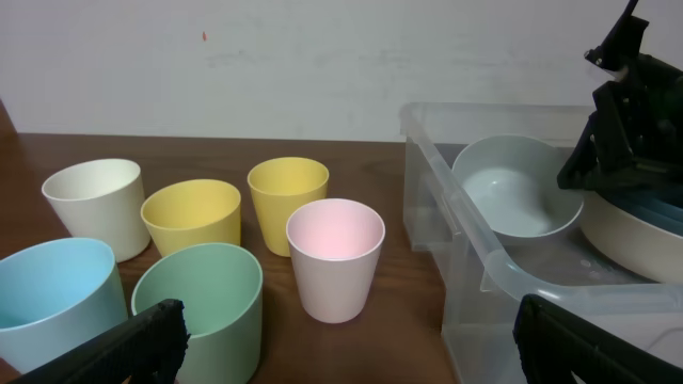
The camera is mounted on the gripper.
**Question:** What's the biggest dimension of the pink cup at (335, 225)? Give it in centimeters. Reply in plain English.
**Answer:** I make the pink cup at (335, 225) about 9.9 cm.

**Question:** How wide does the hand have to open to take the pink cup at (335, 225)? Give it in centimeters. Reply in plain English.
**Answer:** Approximately 6.4 cm.

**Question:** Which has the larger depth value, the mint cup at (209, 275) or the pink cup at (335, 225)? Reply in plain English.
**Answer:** The pink cup is farther.

